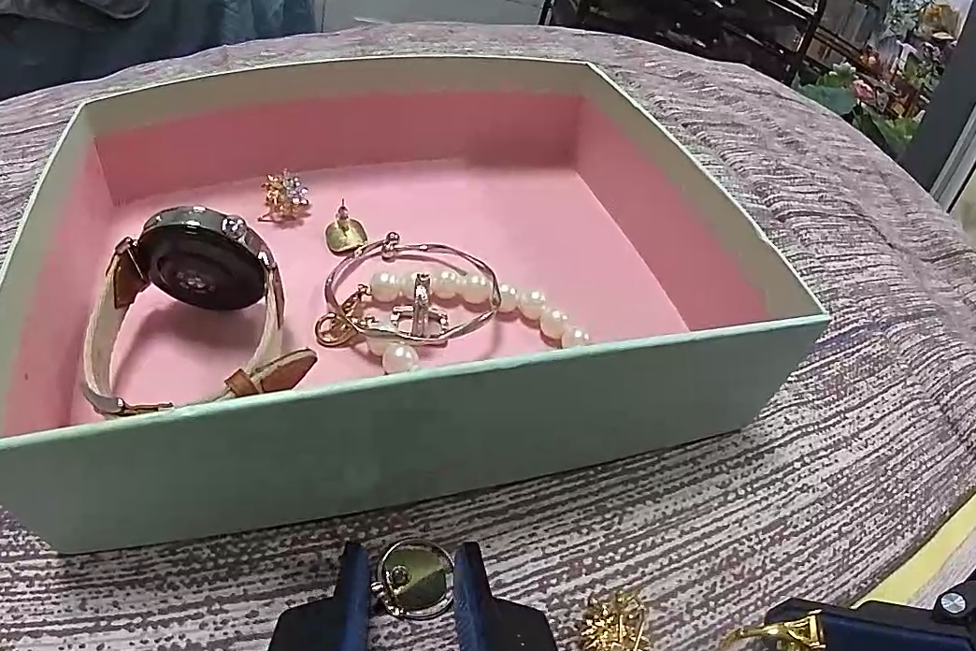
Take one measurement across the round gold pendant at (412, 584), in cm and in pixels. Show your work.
Real span: about 1.8 cm
Endpoints: (406, 619), (422, 539)
Span in the image = sqrt((422 - 406)^2 + (619 - 539)^2) = 82 px
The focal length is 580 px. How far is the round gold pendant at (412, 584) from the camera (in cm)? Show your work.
Depth = focal length * real span / span in the image = 580 * 1.8 / 82 = 12.7 cm
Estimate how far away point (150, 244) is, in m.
0.14
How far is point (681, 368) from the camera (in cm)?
11.2
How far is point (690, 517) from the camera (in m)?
0.13
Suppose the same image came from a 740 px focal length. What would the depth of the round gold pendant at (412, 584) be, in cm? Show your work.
Depth = focal length * real span / span in the image = 740 * 1.8 / 82 = 16.2 cm
